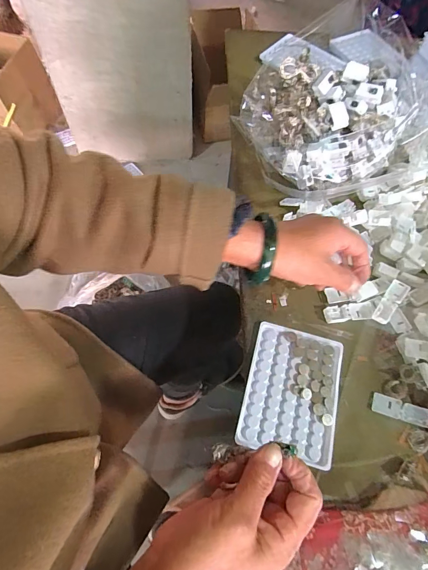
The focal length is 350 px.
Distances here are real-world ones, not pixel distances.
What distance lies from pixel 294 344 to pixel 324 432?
90 mm

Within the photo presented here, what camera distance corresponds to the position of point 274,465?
0.251m

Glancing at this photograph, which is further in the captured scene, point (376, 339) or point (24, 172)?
point (376, 339)

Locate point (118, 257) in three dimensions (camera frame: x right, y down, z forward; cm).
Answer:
(-8.3, -2.4, 30.1)

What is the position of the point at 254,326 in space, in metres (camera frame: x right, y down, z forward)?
(0.045, 0.046, 0.389)

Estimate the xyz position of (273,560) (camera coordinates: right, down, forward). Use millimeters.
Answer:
(39, 181, 227)

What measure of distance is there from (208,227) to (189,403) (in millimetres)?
619

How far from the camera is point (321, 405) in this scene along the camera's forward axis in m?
0.348

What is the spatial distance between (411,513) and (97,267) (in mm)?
354

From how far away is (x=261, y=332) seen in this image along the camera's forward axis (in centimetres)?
38.4

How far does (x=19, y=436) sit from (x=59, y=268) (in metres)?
0.142

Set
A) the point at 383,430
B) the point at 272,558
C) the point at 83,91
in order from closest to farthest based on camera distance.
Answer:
the point at 272,558 → the point at 383,430 → the point at 83,91

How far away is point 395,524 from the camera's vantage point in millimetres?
301

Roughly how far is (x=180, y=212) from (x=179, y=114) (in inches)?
43.54

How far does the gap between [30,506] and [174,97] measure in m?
1.238

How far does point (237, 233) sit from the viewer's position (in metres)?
0.295

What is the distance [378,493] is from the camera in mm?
322

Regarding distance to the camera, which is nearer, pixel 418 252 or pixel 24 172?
pixel 24 172

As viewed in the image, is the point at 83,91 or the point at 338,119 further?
the point at 83,91

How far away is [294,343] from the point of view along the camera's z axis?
1.236 ft

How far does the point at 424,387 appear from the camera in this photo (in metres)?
0.363

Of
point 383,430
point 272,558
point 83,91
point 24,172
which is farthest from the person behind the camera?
point 83,91

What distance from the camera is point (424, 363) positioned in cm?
36.5
